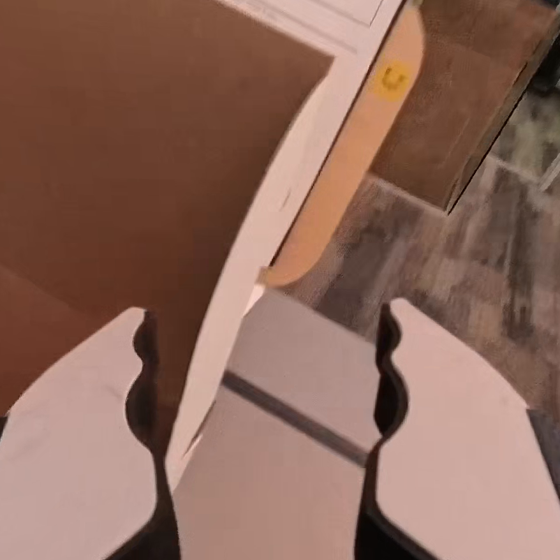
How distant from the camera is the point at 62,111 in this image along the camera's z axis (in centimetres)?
28.9

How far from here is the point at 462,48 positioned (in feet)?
8.13

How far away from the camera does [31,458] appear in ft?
0.26

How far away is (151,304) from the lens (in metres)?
0.33

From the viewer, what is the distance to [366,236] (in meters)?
2.38

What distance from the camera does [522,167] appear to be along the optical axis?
155.54 inches

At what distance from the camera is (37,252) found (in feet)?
1.18

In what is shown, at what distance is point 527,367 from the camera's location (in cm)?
198.2

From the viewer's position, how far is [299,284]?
1927 millimetres
